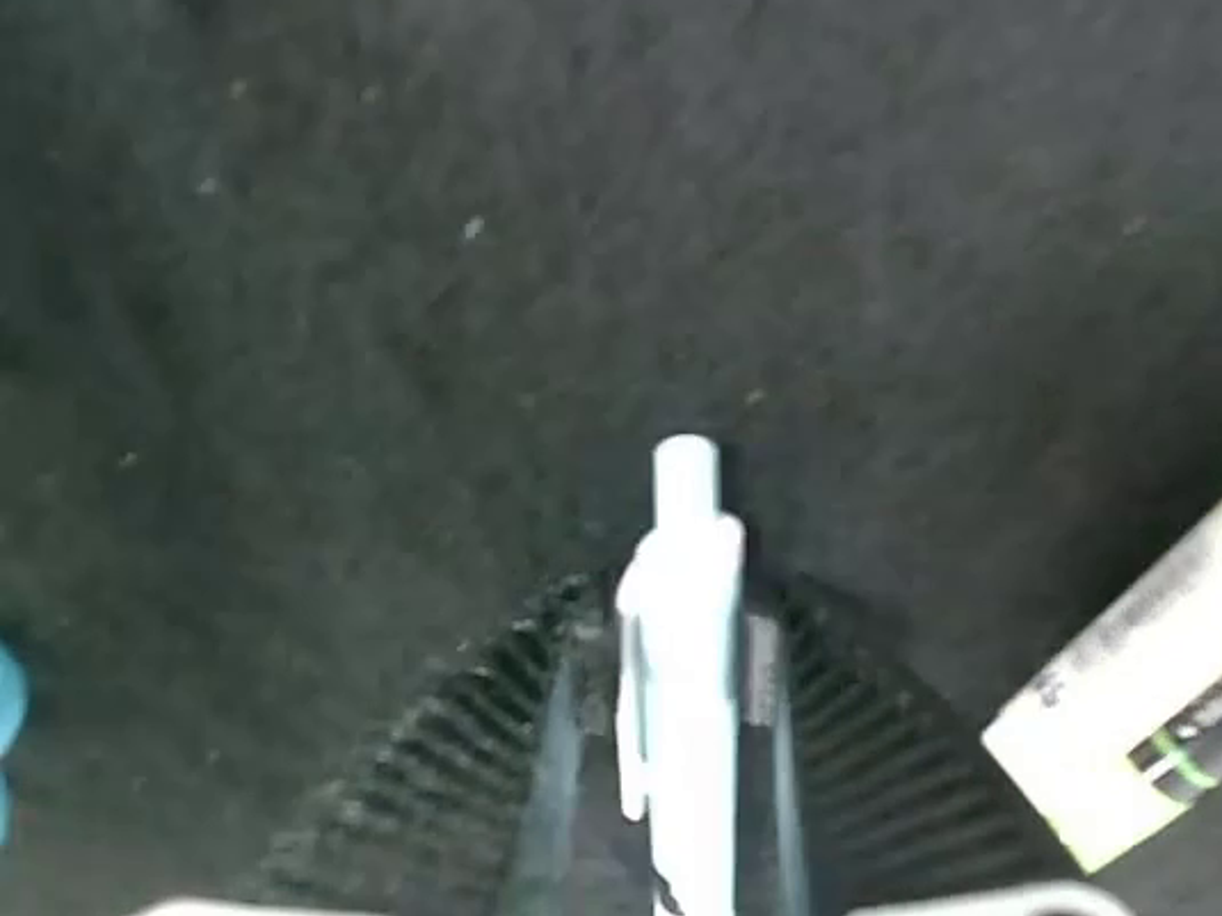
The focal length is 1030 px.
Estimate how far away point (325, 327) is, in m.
0.106
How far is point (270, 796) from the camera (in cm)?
14.7
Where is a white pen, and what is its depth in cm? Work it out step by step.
Pixel: (677, 720)
Opposite edges: (617, 730), (736, 733)
Size in the image = sqrt((736 - 617)^2 + (733 - 730)^2) = 119 px
Physical size: about 1.4 cm
Depth = focal length * physical size / size in the image = 1030 * 1.4 / 119 = 12.1 cm
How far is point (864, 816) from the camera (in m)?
0.091
